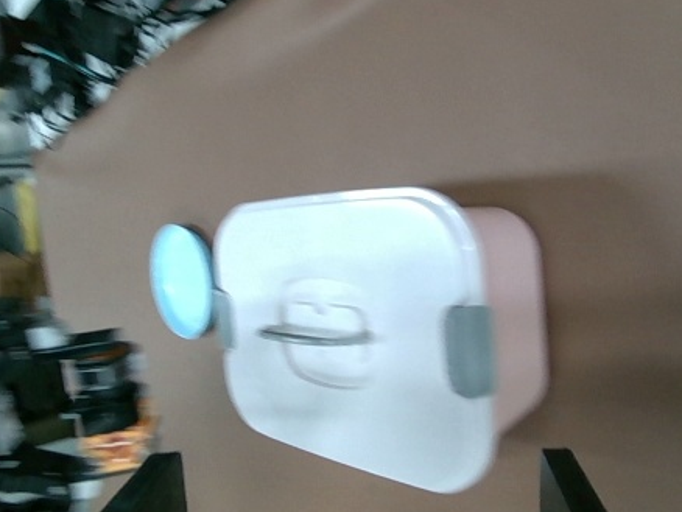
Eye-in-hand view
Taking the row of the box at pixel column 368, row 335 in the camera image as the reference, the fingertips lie below it.
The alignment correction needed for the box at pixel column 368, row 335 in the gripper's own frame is 14 mm left and 53 mm down.
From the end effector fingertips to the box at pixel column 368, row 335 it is 326 mm.
